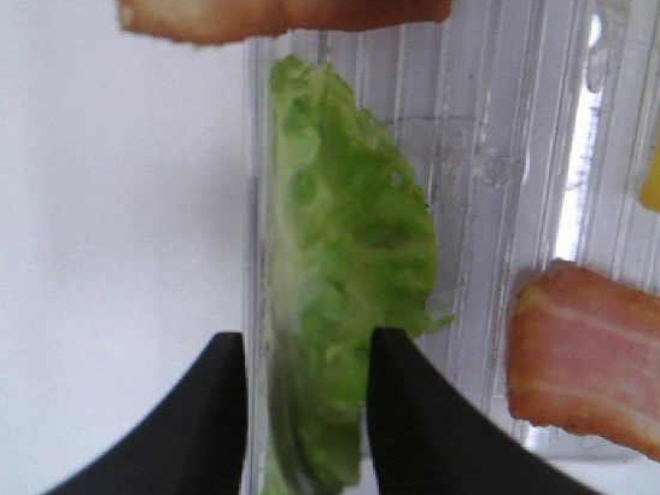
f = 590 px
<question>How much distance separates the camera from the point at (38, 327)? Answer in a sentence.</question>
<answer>The depth of the point at (38, 327) is 16.9 cm.</answer>
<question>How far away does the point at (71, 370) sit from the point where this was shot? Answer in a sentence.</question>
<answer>The distance from the camera to the point at (71, 370) is 17.3 cm.</answer>
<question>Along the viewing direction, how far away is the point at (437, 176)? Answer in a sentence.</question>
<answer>The point at (437, 176) appears at a camera distance of 16.5 cm.</answer>
